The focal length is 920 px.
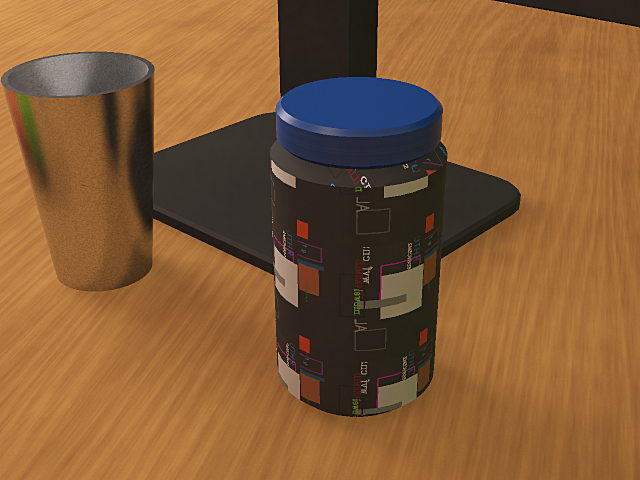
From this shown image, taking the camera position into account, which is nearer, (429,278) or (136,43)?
(429,278)

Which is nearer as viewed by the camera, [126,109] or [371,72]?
[126,109]

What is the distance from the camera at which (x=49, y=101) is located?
411 mm

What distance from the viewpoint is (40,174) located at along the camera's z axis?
17.23 inches

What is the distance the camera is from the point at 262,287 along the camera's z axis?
0.473 m

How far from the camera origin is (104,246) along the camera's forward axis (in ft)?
1.496

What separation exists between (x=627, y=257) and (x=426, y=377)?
0.572 ft

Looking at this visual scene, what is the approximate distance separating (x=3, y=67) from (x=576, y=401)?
611 mm

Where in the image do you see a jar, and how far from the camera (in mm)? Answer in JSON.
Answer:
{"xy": [357, 242], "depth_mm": 335}

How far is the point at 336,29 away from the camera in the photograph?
0.512 meters

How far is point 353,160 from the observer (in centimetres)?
32.3

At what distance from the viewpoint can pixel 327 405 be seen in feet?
1.223

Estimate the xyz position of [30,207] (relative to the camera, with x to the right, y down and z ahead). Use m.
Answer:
(-0.176, -0.020, 0.558)

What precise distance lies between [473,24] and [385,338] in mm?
636

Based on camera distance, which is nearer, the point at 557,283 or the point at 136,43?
the point at 557,283

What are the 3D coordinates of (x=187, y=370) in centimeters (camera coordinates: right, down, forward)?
(-5.9, 5.8, 40.9)

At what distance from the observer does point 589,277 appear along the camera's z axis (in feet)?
1.573

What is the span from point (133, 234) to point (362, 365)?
0.522 feet
